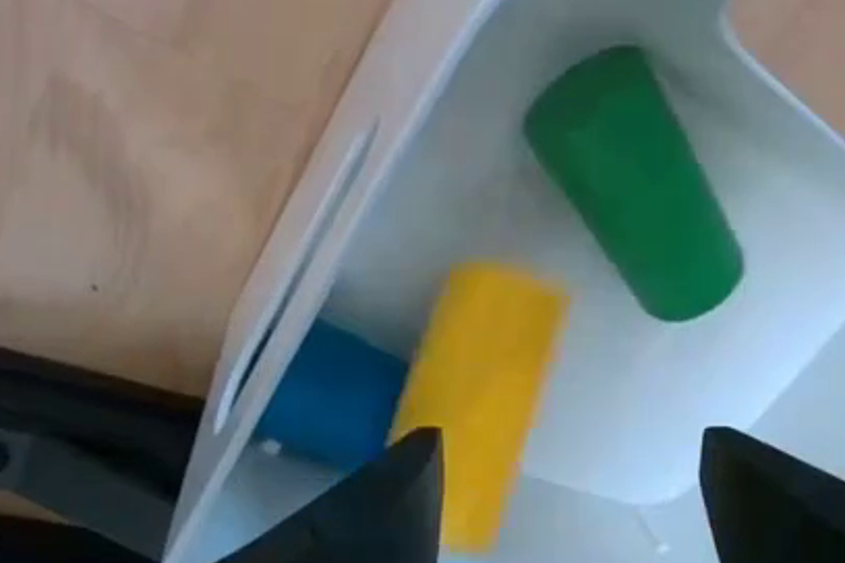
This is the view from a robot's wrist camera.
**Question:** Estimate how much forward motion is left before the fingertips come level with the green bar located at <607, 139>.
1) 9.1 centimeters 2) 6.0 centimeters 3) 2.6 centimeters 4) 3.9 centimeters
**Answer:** 2

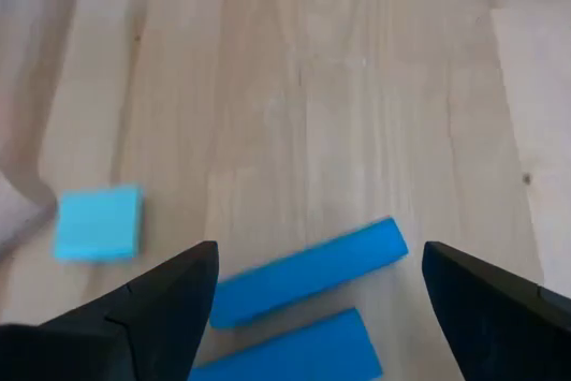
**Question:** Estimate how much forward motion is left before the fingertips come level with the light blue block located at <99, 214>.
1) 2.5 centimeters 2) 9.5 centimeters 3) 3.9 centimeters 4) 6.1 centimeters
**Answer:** 3

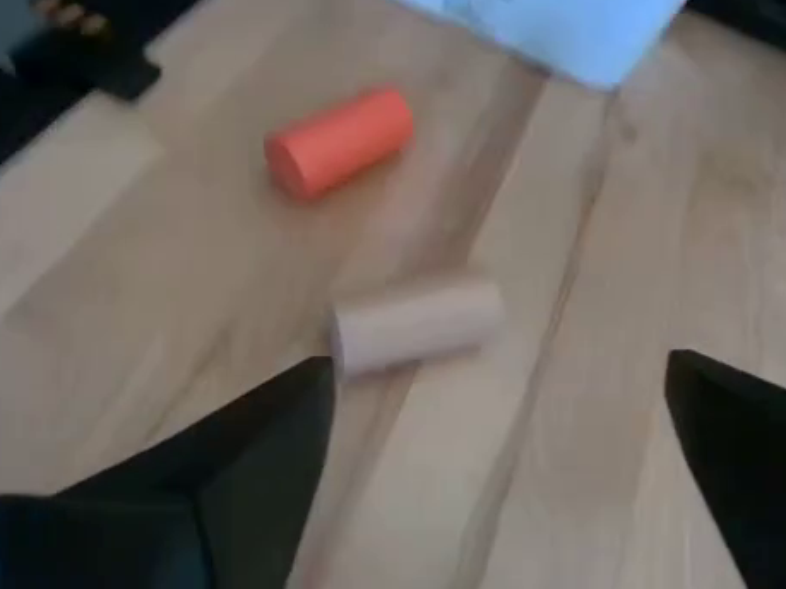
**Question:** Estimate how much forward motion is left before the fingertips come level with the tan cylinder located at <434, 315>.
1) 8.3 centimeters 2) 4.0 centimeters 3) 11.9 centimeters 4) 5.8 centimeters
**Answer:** 1

